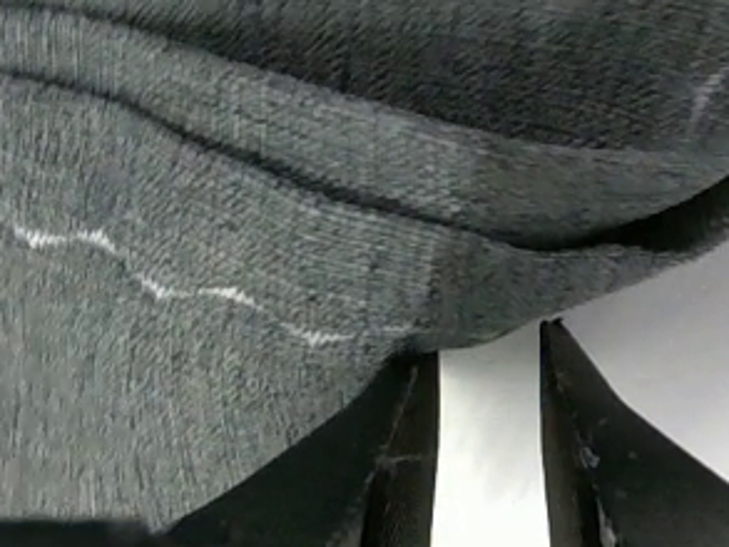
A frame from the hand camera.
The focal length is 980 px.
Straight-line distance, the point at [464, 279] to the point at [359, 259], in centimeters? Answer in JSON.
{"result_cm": 1.5}
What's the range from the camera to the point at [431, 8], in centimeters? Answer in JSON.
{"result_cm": 12.3}
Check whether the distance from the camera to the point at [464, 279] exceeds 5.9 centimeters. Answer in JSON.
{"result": true}
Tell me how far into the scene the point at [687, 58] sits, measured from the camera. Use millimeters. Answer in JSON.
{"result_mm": 120}
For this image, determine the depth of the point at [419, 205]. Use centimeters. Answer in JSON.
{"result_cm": 13.0}
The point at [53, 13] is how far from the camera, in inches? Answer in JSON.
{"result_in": 5.1}
